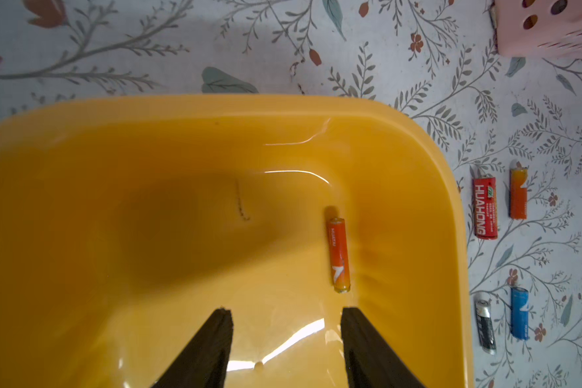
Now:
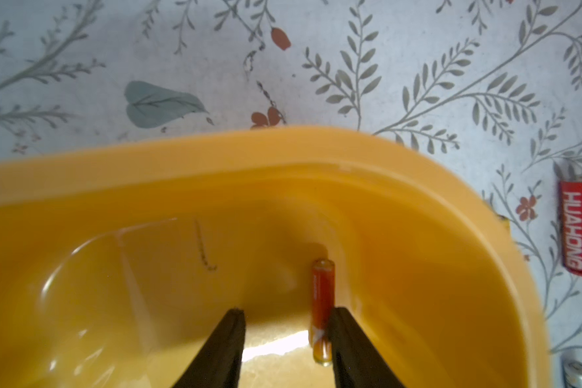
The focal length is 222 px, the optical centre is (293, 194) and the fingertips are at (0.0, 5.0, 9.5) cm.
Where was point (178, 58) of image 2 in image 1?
[244, 56]
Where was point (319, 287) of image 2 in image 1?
[335, 237]
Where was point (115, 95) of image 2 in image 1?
[194, 74]
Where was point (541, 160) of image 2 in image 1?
[463, 164]
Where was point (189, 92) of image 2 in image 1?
[249, 82]
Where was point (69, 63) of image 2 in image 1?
[160, 43]
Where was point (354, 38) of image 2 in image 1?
[361, 66]
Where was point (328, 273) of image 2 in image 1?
[340, 226]
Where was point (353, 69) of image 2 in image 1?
[359, 87]
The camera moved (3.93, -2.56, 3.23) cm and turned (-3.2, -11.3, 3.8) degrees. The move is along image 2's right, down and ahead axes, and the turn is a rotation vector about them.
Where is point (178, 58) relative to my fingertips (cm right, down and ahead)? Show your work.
In image 1: (244, 56)
Lens distortion: small
Without the rotation = (244, 56) rotated by (3.2, 11.3, -3.8) degrees = (278, 45)
Disparity in x = 278 - 178 = 100 px
Pixels from centre = 278 - 293 = -15 px
Depth = (focal length · move right - pixels from centre · move ahead) / disparity = (222 · 3.93 - (-15) · 3.23) / 100 = (872.46 - (-48.45)) / 100 = 920.91 / 100 = 9.2 cm
Right of the camera ≈ -4.7 cm
Down from the camera ≈ -5.3 cm
From the fingertips = (right, down, depth) - fingertips = (-4.7, -5.3, 9.2) - (0.0, 5.0, 9.5) = (-4.7, -10.3, -0.3) cm
Between the fingers? no
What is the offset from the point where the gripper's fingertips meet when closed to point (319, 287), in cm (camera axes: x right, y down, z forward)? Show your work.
In image 1: (335, 237)
Lens distortion: small
Without the rotation = (335, 237) rotated by (3.2, 11.3, -3.8) degrees = (385, 222)
Disparity in x = 385 - 319 = 66 px
Pixels from centre = 385 - 293 = 92 px
Depth = (focal length · move right - pixels from centre · move ahead) / disparity = (222 · 3.93 - 92 · 3.23) / 66 = (872.46 - 297.16) / 66 = 575.3 / 66 = 8.7 cm
Right of the camera ≈ 1.0 cm
Down from the camera ≈ 3.4 cm
From the fingertips = (right, down, depth) - fingertips = (1.0, 3.4, 8.7) - (0.0, 5.0, 9.5) = (1.0, -1.6, -0.8) cm
Between the fingers? no
